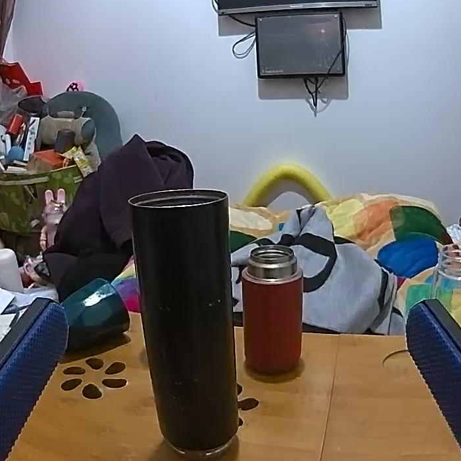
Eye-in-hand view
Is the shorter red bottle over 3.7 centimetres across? yes
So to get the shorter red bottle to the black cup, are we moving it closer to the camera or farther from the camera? closer
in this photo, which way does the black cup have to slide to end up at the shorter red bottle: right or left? right
